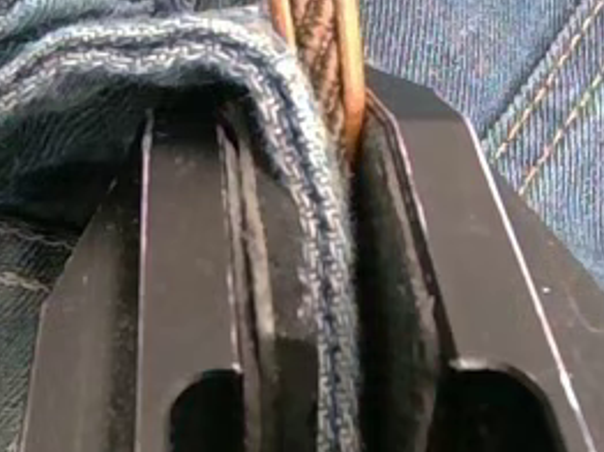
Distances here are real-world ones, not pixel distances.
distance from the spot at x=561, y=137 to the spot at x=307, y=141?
Around 6.1 centimetres, point to point.

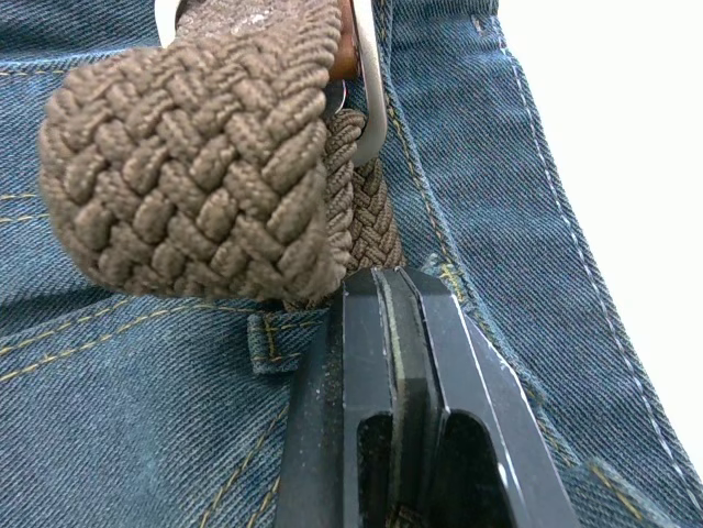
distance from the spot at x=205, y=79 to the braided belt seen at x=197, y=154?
Around 1.2 centimetres, point to point.

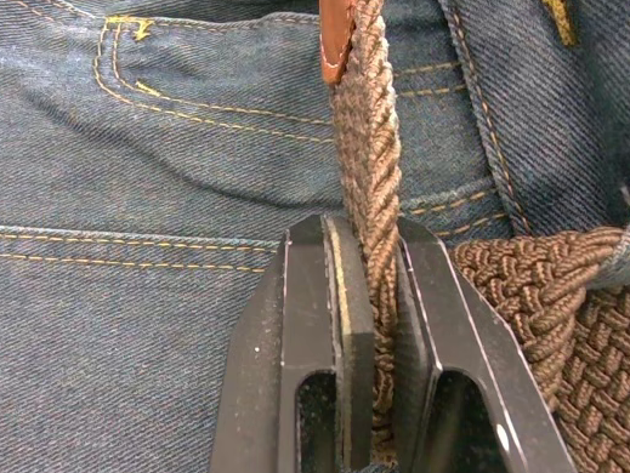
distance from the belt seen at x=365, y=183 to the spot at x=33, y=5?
Around 12.1 centimetres, point to point.

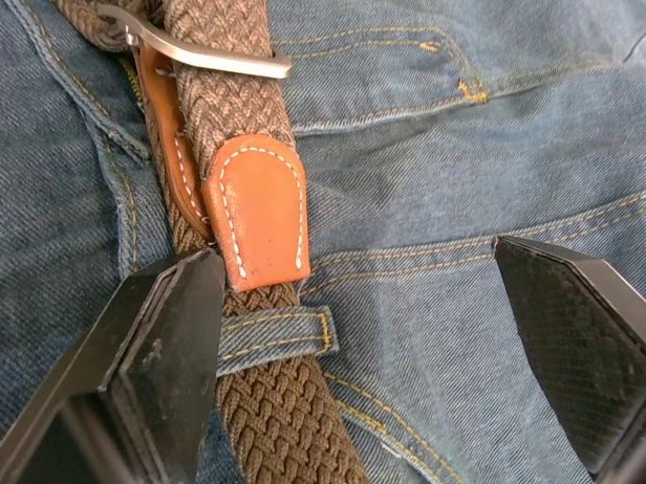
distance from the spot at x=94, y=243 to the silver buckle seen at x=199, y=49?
Around 5.4 centimetres, point to point.

